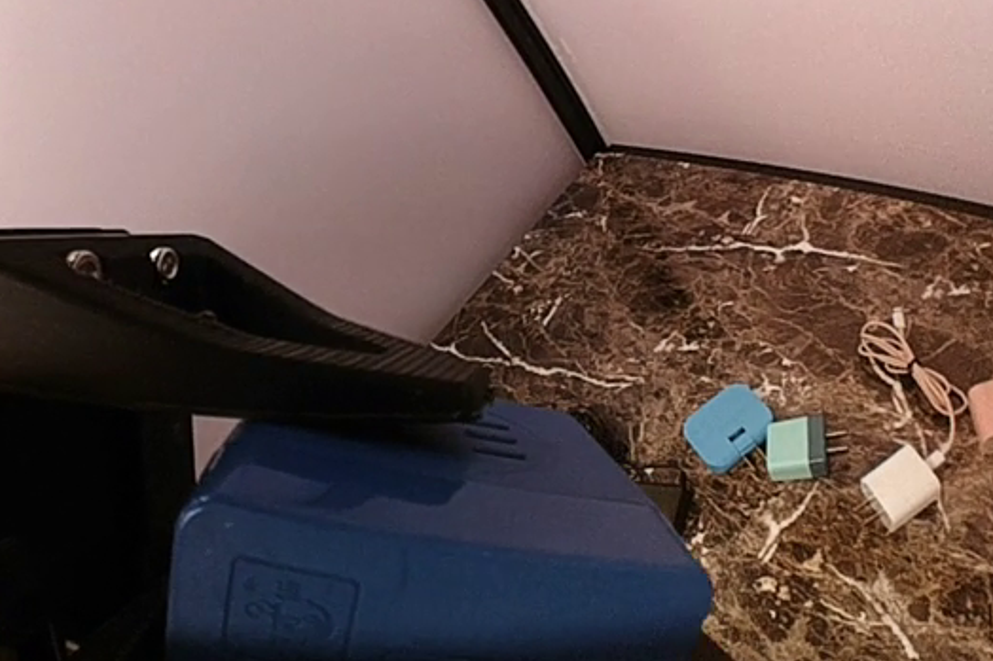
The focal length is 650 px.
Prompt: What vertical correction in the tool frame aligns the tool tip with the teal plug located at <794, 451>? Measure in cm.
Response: down 18.5 cm

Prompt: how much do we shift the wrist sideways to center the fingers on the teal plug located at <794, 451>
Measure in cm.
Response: right 27.6 cm

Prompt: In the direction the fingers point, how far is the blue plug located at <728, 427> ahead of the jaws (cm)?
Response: approx. 29.9 cm

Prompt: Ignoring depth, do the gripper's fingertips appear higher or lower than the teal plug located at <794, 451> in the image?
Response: lower

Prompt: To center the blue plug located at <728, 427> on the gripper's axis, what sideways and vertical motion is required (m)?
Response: right 0.251 m; down 0.203 m

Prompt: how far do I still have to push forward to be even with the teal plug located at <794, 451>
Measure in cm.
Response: approx. 24.2 cm

